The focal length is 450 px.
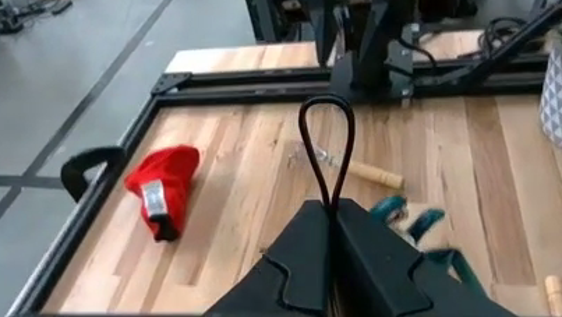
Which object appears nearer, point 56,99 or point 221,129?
point 221,129

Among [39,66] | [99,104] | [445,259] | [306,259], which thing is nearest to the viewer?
[306,259]

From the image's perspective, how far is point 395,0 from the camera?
416 mm

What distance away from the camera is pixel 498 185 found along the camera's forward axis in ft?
1.81

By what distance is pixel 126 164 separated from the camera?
0.70m

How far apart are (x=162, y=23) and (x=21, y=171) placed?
1.52 m

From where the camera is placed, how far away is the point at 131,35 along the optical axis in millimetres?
3280

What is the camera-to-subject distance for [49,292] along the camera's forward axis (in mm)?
553

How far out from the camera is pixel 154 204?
1.750 feet

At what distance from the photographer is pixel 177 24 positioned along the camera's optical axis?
10.699ft

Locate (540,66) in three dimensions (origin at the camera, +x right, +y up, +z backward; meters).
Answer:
(0.387, 0.137, -0.662)

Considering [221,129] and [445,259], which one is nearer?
[445,259]

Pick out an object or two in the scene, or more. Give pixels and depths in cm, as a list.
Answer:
- thin dark loop handle (327, 147): 65.7 cm

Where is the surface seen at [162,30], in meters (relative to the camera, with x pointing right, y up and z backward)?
(-0.852, 0.924, -3.236)

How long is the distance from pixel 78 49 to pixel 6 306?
2115mm

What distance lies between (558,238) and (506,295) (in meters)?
0.10

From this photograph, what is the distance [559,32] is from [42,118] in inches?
109.53

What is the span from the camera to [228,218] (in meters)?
0.59
